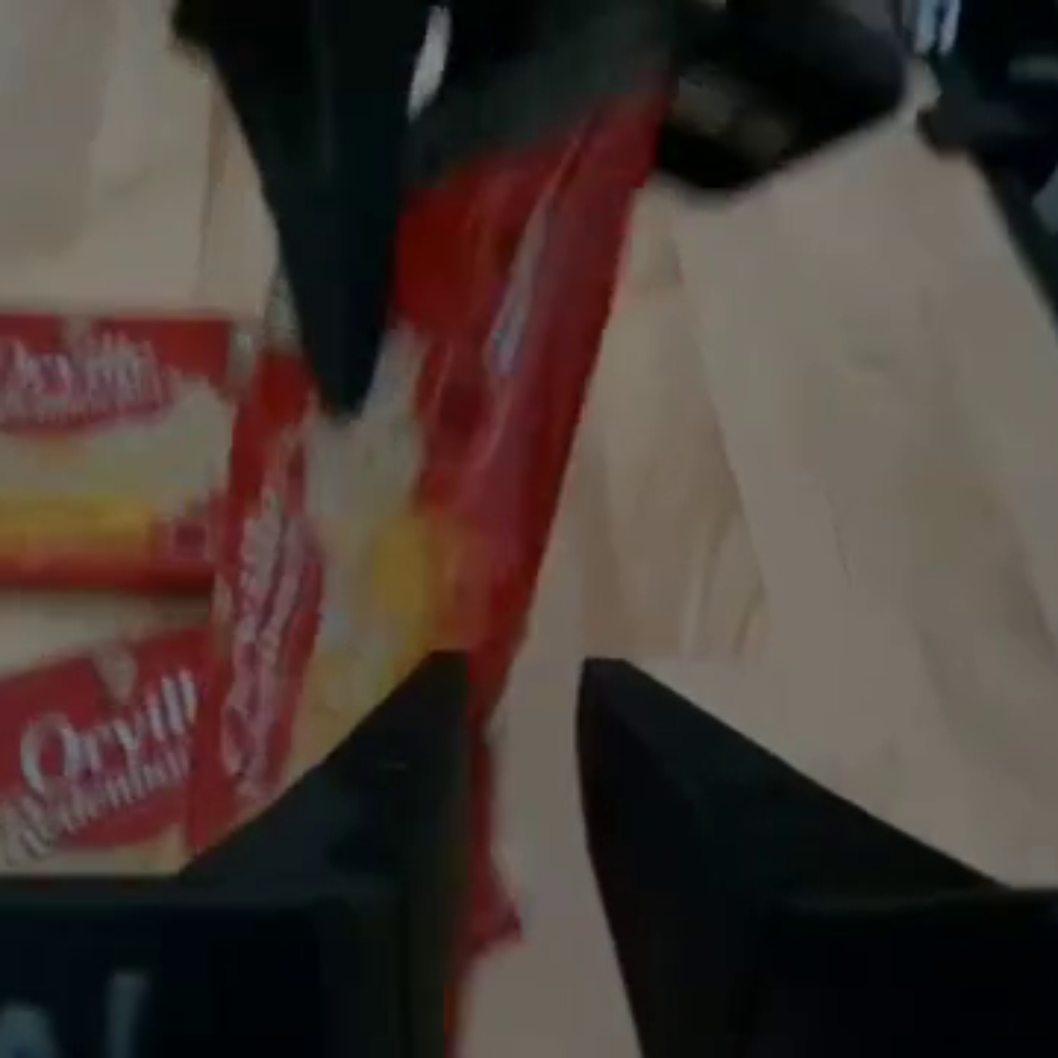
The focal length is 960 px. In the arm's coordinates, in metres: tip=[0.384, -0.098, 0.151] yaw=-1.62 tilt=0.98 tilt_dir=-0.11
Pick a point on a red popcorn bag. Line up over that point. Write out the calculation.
Red popcorn bag: at (4, 454)
Spot straight below the gripper: (437, 977)
Offset right in the picture ≈ -0.134 m
Offset up in the picture ≈ 0.138 m
Picture right, in the arm's axes = (cos(yaw), sin(yaw)) = (cos(-1.62), sin(-1.62)) = (-0.049, -0.999)
Picture up, in the arm's axes = (-sin(yaw), cos(yaw)) = (0.999, -0.049)
Move = offset right · picture right + offset up · picture up = -0.134 · (-0.049, -0.999) + 0.138 · (0.999, -0.049) = (0.144, 0.127) m
Target = tip + move = (0.384, -0.098) + (0.144, 0.127) = (0.528, 0.029) m
Length of the move = √(0.144² + 0.127²) = 0.192 m
Lined up before the move (within 0.02 m)? 0.192 ≥ 0.02, so no
